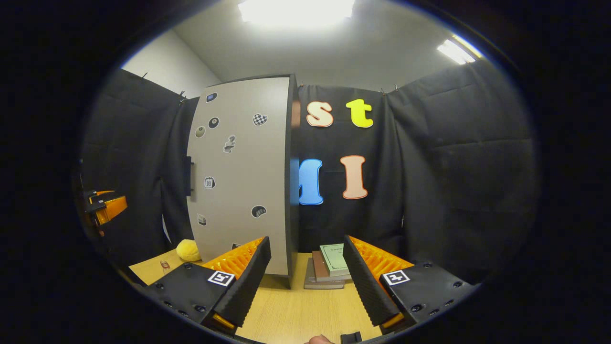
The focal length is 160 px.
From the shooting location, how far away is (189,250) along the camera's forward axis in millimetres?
579

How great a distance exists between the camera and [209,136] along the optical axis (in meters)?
0.473

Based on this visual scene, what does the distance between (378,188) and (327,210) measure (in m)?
0.451

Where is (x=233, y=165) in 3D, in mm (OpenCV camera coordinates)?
(-246, -39, 469)

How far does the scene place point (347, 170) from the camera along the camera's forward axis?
113.4 cm

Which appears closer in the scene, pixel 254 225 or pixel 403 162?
pixel 254 225

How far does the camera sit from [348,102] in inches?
46.48

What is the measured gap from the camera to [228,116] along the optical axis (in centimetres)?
47.2

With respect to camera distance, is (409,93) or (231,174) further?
(409,93)

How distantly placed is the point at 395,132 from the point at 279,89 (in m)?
1.103

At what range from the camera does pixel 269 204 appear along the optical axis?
1.540 feet

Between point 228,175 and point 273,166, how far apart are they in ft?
0.532

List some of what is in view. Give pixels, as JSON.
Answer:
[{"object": "table", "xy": [305, 313]}]

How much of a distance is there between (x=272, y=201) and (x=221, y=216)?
0.673 ft

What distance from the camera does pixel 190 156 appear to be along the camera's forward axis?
18.19 inches

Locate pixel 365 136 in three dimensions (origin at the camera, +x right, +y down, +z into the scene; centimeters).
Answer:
(48.8, -36.2, 115.5)

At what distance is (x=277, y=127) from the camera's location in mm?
473

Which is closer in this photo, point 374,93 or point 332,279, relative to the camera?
point 332,279
